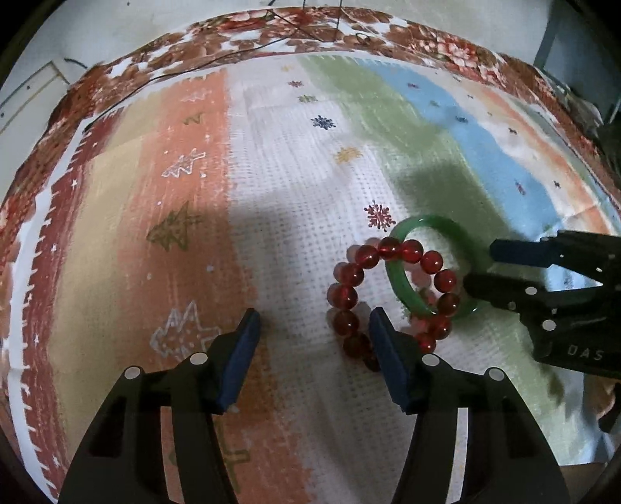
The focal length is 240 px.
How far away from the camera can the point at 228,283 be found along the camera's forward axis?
0.395 feet

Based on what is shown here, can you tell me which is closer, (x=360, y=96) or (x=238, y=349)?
(x=238, y=349)

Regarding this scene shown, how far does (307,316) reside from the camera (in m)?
0.116

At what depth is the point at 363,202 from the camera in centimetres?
15.3

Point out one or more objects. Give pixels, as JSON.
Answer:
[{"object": "red bead bracelet", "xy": [392, 299]}]

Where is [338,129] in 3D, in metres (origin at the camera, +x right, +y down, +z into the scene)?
(0.022, -0.116, 0.195)

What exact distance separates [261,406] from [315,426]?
2.7 centimetres

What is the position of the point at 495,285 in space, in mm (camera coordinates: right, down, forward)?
(102, 17, 106)

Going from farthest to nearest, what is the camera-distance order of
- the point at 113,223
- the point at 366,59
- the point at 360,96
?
1. the point at 366,59
2. the point at 360,96
3. the point at 113,223

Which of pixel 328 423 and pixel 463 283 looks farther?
pixel 463 283

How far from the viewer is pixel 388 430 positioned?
0.090 meters

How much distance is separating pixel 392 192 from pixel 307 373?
0.130 m

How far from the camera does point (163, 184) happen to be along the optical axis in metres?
0.154

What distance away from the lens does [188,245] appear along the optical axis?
0.129 meters

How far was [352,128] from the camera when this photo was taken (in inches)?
7.82

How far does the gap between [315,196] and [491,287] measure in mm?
124

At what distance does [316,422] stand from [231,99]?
309 mm

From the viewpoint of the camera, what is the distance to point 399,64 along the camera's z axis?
1.116 ft
